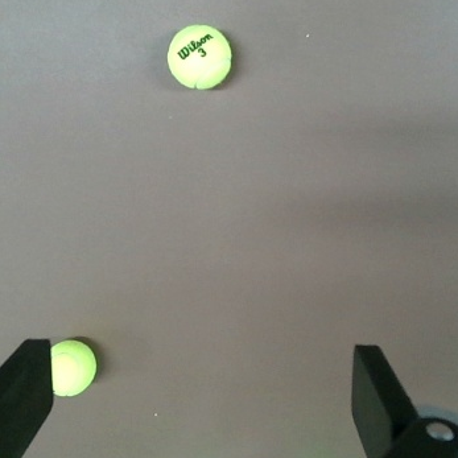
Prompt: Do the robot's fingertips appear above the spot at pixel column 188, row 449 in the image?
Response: yes

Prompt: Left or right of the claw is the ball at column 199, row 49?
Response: left

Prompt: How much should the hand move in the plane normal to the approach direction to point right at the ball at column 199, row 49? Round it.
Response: 1 in left, then 6 in up

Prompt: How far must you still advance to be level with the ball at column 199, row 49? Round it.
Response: roughly 15 in

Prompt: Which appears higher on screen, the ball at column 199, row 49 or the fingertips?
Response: the ball at column 199, row 49

